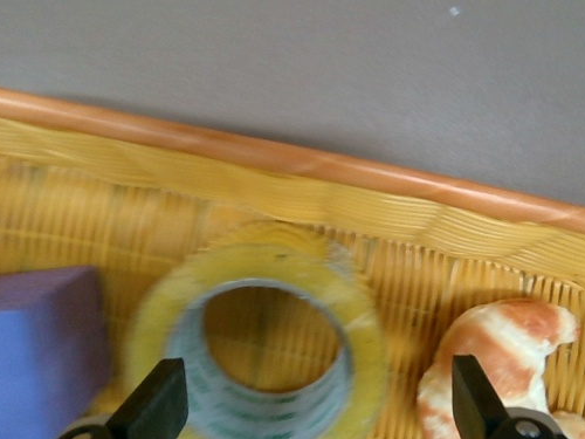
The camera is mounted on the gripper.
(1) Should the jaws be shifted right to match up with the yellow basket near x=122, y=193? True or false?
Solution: false
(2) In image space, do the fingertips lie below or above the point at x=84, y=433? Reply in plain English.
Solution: In the 2D image, the fingertips are above the point at x=84, y=433.
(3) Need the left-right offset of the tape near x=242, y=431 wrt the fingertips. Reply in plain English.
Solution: For the fingers to line up with the tape near x=242, y=431, the hand should shift 39 millimeters left.
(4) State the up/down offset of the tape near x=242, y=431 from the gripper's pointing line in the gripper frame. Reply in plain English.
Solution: In the eye-in-hand camera, the up/down gap between the gripper's aim and the tape near x=242, y=431 is 55 millimeters down.
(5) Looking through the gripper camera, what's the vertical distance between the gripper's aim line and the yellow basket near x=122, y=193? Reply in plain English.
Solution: From the hand camera's perspective, the yellow basket near x=122, y=193 is offset from the gripper centerline by 55 millimeters up.
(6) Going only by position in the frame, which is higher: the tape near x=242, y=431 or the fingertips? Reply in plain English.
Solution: The fingertips are higher in the frame.
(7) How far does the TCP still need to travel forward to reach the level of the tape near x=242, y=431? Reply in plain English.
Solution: The approach depth from the fingertips to the tape near x=242, y=431 is about 43 millimeters.
